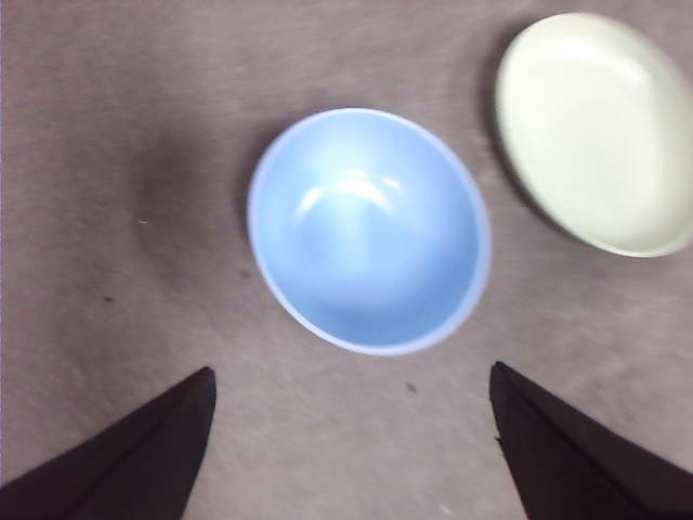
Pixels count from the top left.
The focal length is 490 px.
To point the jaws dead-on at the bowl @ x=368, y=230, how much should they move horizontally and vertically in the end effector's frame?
right: 0.3 inches, down: 0.8 inches

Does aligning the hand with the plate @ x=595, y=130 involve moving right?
yes

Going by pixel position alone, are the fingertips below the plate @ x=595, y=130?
yes

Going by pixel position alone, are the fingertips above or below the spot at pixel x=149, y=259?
below

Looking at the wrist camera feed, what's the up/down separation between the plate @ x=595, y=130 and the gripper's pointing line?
up: 1.2 inches

